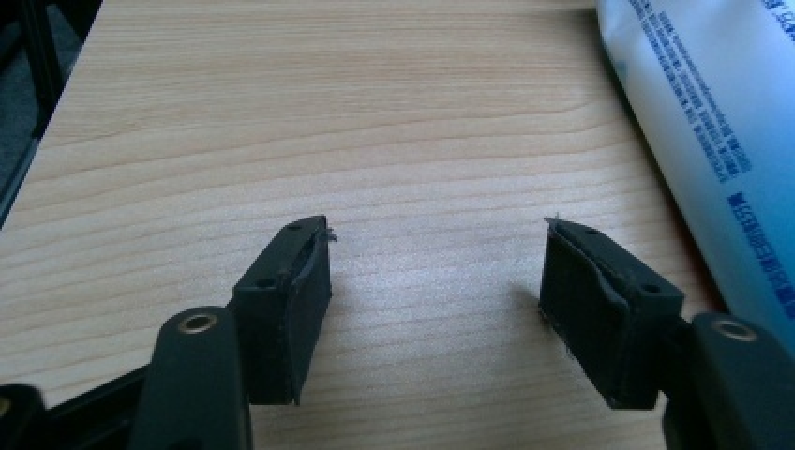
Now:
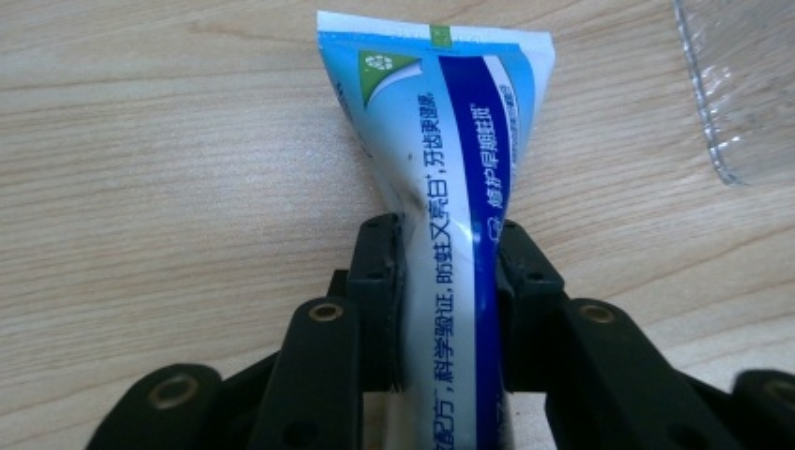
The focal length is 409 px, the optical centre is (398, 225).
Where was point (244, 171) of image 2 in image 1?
[493, 27]
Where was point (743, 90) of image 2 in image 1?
out of view
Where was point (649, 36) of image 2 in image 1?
out of view
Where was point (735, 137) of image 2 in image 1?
out of view
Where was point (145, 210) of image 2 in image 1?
[424, 40]
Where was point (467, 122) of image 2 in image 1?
out of view
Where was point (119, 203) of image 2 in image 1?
[405, 35]
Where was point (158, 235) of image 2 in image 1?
[434, 52]
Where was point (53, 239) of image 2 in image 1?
[359, 48]
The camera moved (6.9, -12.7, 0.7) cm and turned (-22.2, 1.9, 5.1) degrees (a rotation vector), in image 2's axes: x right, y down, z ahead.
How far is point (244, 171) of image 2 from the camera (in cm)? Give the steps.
In image 1: (493, 27)
Lens distortion: small
Without the rotation = (493, 27) rotated by (22.2, -1.9, -5.1) degrees = (476, -238)
Shift in y = -238 - 171 = -409 px
Pixels from centre = -238 - 225 = -463 px
Depth = (focal length * move down - pixels from centre * move ahead) / shift = (409 * (-12.7) - (-463) * 0.7) / (-409) = (-5194.3 - (-324.1)) / (-409) = -4870.2 / (-409) = 11.9 cm
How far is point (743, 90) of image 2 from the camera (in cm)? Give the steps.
In image 1: out of view, so can't triangulate
Estimated depth ~ 10.9 cm
